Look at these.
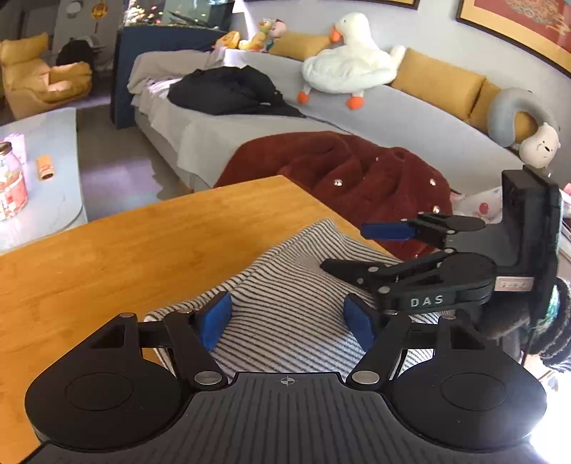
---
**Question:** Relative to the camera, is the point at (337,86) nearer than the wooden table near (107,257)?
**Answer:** No

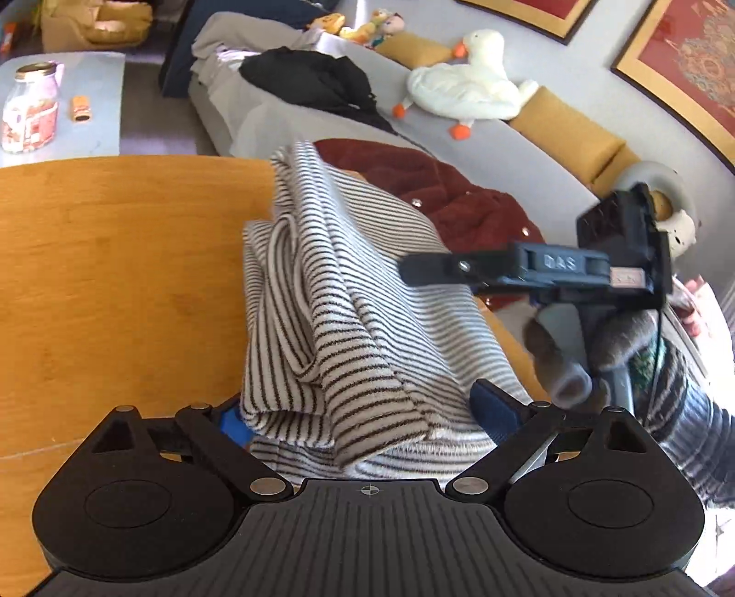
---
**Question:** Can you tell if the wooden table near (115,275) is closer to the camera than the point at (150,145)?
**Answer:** Yes

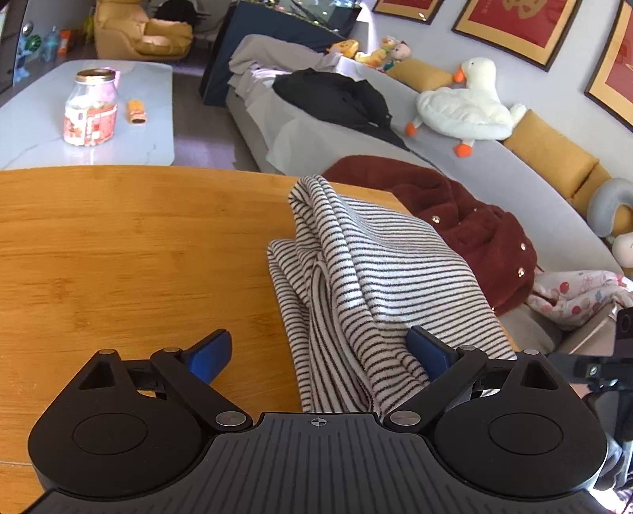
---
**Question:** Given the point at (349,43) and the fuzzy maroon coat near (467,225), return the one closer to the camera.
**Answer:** The fuzzy maroon coat near (467,225)

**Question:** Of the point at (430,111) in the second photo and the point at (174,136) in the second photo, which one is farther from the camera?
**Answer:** The point at (174,136) in the second photo

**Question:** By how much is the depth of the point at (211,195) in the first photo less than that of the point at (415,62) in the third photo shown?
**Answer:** 107.5 centimeters

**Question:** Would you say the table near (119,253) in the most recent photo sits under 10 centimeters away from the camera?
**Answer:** No

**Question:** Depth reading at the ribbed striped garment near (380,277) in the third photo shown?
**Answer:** 14.5 centimeters

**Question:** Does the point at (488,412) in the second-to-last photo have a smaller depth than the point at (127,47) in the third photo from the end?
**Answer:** Yes

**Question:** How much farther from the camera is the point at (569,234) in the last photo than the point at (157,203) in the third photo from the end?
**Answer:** 47.3 centimeters

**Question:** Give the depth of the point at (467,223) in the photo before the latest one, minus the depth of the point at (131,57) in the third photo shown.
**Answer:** -72.2 centimeters

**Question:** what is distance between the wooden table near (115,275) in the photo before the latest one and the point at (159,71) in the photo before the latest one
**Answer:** 305.8 centimeters

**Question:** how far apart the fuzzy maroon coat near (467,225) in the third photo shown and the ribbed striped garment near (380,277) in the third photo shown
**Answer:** 48.6 centimeters

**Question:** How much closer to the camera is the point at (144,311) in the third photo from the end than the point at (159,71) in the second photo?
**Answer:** 177.5 centimeters

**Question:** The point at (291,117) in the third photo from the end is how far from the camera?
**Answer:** 112.5 centimeters

